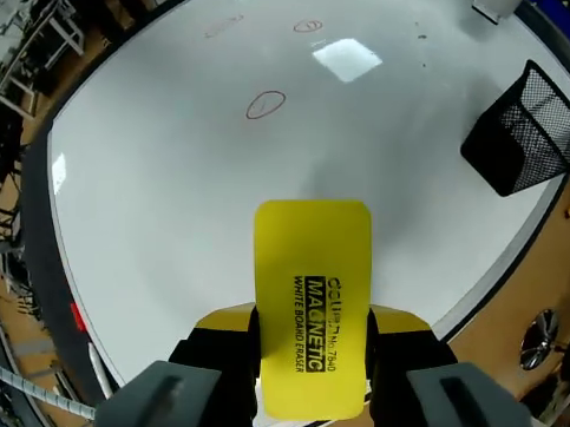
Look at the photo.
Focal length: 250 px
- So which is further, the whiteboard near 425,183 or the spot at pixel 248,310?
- The whiteboard near 425,183
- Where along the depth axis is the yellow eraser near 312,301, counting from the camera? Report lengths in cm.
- 9.8 cm
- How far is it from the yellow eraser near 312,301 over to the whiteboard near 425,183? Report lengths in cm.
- 15.8 cm
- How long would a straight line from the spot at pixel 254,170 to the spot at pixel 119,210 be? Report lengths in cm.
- 16.4 cm
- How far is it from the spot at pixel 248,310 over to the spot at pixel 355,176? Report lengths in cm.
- 14.6 cm
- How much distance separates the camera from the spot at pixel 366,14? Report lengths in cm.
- 23.0 cm
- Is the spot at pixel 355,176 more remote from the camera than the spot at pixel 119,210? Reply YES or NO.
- NO
